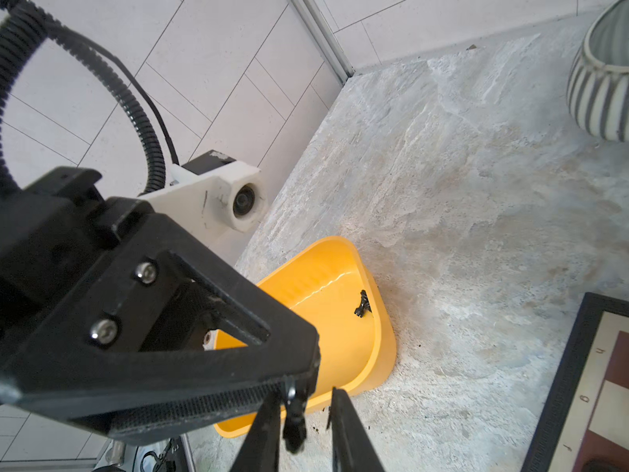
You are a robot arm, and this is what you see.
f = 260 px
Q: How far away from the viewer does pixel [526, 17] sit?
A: 37.9 centimetres
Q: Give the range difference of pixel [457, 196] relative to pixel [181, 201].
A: 17.3 centimetres
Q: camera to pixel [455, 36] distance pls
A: 45.0 centimetres
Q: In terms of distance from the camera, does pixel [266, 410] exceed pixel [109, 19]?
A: No
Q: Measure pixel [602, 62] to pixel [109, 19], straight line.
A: 59.3 centimetres
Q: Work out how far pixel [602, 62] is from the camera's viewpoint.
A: 20.7 centimetres
